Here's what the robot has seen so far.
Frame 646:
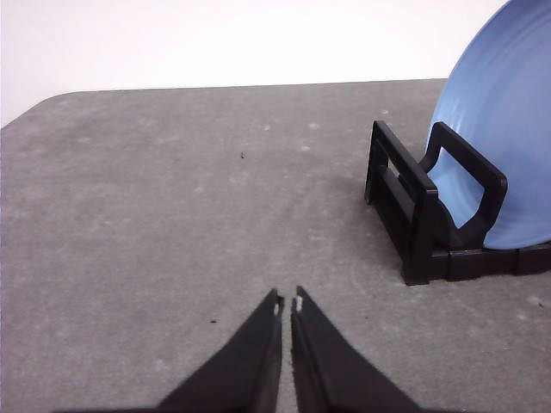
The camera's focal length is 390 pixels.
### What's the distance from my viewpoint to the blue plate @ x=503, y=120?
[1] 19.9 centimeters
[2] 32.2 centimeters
[2]

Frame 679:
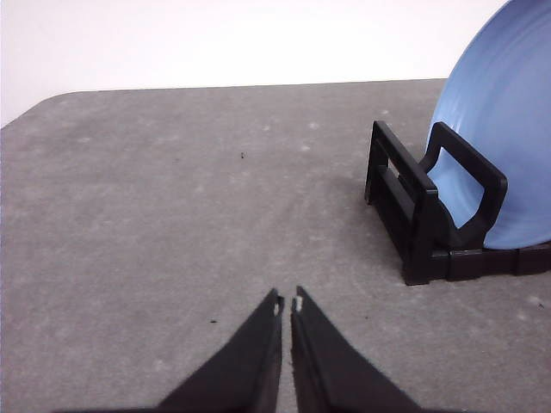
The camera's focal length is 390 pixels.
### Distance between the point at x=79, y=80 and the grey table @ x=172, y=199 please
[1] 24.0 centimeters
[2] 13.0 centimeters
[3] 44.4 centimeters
[3]

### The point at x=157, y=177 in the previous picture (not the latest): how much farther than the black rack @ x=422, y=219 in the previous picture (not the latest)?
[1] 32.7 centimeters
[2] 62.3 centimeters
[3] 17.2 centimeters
[3]

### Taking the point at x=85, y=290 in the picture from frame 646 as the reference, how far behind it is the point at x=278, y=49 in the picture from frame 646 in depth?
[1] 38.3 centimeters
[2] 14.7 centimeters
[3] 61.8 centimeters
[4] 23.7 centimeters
[1]

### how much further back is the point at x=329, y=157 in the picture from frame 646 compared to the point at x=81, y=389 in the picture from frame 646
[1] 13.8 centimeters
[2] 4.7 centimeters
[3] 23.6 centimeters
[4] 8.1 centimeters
[3]

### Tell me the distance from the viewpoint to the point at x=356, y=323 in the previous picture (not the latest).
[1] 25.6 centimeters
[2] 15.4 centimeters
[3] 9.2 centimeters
[1]

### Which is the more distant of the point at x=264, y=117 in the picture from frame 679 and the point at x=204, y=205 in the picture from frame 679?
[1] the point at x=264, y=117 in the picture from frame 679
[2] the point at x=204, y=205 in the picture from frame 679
[1]

